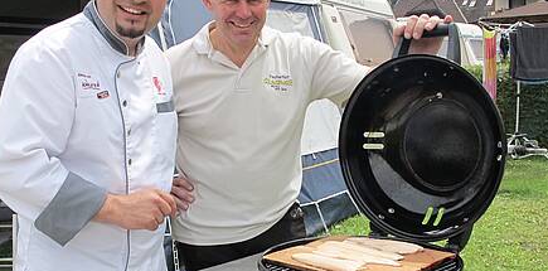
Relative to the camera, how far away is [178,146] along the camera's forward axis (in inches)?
89.0

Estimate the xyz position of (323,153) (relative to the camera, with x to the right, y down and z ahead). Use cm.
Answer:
(43, 16, 615)

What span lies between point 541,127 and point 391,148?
872cm

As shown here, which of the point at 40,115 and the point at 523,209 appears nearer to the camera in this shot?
the point at 40,115

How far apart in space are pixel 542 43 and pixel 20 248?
819 centimetres

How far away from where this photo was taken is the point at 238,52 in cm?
222

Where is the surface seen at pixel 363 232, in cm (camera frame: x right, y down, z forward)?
(74, 81, 580)

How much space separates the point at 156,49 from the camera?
2002 millimetres

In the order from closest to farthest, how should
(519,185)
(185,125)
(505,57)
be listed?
1. (185,125)
2. (519,185)
3. (505,57)

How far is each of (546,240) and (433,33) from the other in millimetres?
4084

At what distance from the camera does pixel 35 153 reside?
1539 mm

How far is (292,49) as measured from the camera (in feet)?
7.63

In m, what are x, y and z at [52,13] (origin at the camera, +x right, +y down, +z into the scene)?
(-2.18, -1.20, 6.79)

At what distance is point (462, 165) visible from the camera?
1.83 metres

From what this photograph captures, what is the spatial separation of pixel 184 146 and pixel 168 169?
0.41 meters

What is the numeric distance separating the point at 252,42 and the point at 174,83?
0.92ft

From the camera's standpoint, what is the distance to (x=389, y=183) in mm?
1978

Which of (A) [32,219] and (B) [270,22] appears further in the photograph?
(B) [270,22]

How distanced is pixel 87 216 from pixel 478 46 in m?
13.9

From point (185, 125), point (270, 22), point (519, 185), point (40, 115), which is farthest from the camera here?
point (519, 185)

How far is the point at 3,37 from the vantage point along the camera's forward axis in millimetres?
6348

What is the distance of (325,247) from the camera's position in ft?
6.08

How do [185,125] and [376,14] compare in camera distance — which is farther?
[376,14]
